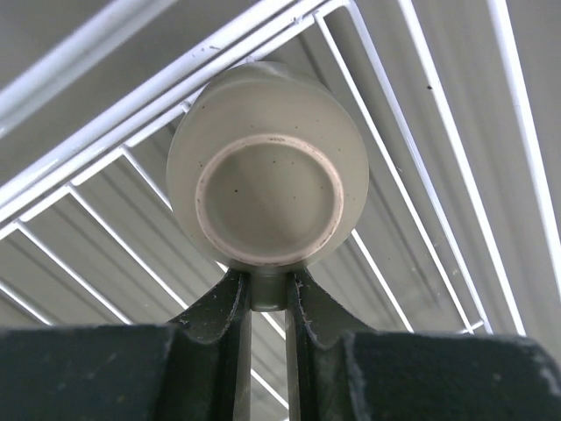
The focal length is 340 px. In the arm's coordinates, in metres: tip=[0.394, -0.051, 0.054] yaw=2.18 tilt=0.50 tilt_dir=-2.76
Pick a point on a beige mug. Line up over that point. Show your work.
Beige mug: pixel (266, 184)
Spot straight below the gripper: (271, 260)
Error right in the image ≈ -0.004 m
Error up in the image ≈ 0.044 m
Image right, in the arm's axes = (cos(yaw), sin(yaw)) = (cos(2.18), sin(2.18)) = (-0.572, 0.820)
Image up, in the arm's axes = (-sin(yaw), cos(yaw)) = (-0.820, -0.572)
Move = error right · image right + error up · image up = -0.004 · (-0.572, 0.820) + 0.044 · (-0.820, -0.572) = (-0.034, -0.028) m
Goal = tip + move = (0.394, -0.051) + (-0.034, -0.028) = (0.360, -0.079) m
Length of the move = √((-0.034)² + (-0.028)²) = 0.044 m
Lined up already (within 0.02 m)? 0.044 ≥ 0.02, so no
